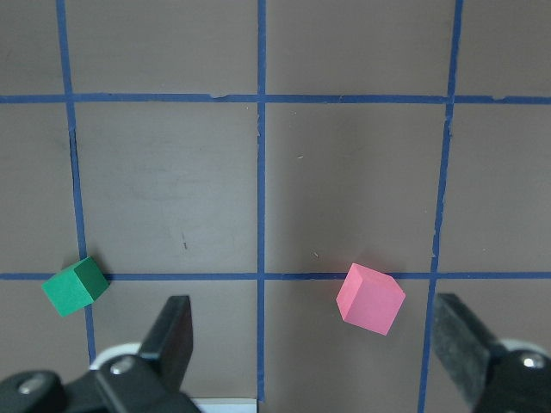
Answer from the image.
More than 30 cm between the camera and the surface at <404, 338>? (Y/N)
Y
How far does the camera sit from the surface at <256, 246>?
About 54.1 cm
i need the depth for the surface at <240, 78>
About 49.7 cm
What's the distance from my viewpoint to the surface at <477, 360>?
About 11.0 cm
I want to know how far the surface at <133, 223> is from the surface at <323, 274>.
About 26.2 cm
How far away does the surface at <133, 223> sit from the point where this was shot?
About 53.1 cm
